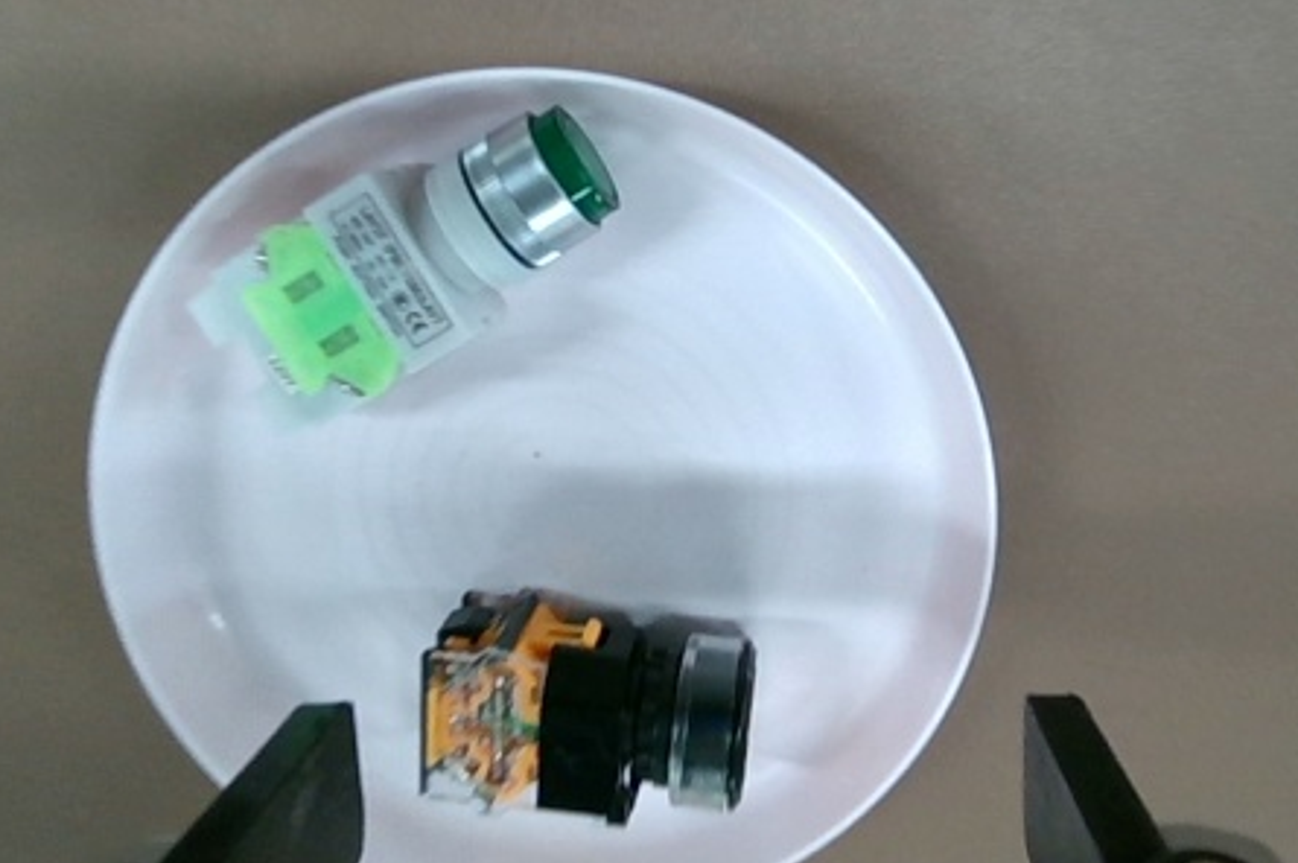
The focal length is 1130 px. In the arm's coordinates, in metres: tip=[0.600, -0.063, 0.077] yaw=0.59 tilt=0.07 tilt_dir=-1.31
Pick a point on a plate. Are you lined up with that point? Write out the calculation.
Plate: pixel (716, 418)
Where the gripper would land: (720, 508)
Gap right in the image ≈ 0.000 m
Gap up in the image ≈ 0.019 m
Image right, in the arm's axes = (cos(yaw), sin(yaw)) = (cos(0.59), sin(0.59)) = (0.831, 0.556)
Image up, in the arm's axes = (-sin(yaw), cos(yaw)) = (-0.556, 0.831)
Move = gap right × image right + gap up × image up = 0.000 × (0.831, 0.556) + 0.019 × (-0.556, 0.831) = (-0.011, 0.016) m
Goal = tip + move = (0.600, -0.063) + (-0.011, 0.016) = (0.589, -0.047) m
Length of the move = √((-0.011)² + 0.016²) = 0.019 m
Lined up (within 0.02 m)? 0.019 < 0.02, so yes
